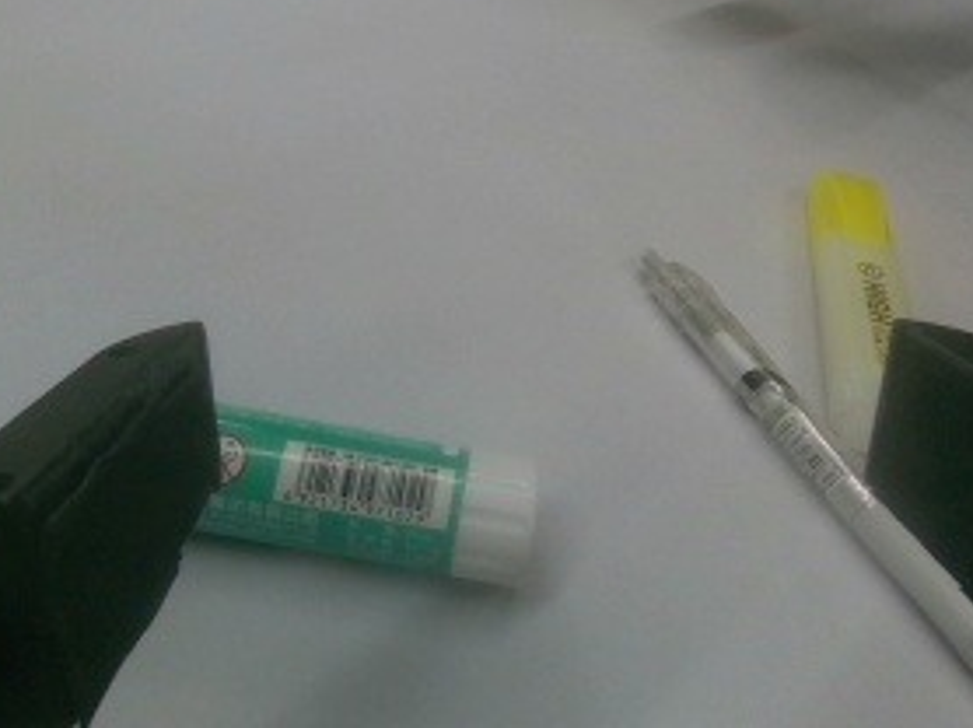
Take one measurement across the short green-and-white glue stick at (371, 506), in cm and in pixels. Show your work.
Real span ≈ 2.3 cm
Endpoints: (362, 560), (384, 436)
Apparent span = √((384 - 362)² + (560 - 436)²) = 126 px
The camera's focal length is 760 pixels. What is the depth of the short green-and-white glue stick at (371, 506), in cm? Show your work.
Depth = focal length · real span / apparent span = 760 · 2.3 / 126 = 13.9 cm
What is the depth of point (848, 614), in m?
0.160
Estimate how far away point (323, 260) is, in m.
0.224
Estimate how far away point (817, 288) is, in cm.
23.1
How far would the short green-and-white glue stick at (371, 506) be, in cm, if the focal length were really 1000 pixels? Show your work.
Depth = focal length · real span / apparent span = 1000 · 2.3 / 126 = 18.3 cm
